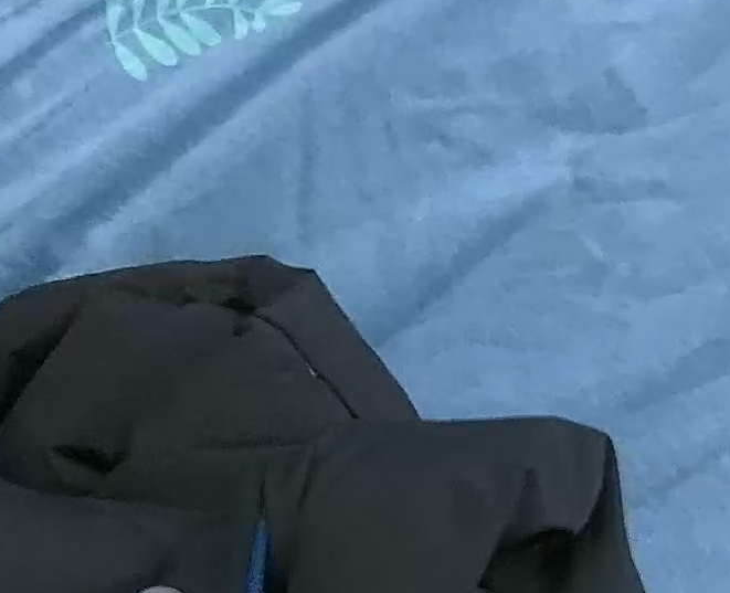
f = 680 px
### Say how far point [717, 457] is from point [507, 255]. I need it in centimetres. Digits only.
10.0

### Where in the image do you see the bedspread, and how far from the camera (in centimetres)?
[438, 51], 23.5 centimetres

